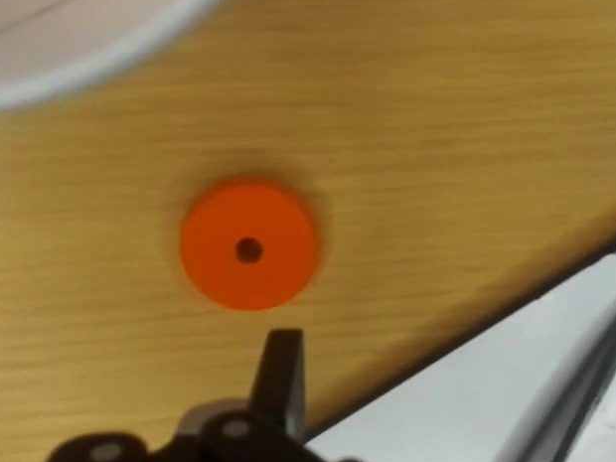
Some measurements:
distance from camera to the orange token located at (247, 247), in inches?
7.7
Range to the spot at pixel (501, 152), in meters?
0.198
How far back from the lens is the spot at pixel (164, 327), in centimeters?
20.9
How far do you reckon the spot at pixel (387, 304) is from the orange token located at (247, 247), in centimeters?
4.5
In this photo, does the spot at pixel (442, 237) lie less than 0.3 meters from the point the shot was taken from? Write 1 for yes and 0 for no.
1
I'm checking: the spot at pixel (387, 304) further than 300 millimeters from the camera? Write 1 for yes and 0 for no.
0
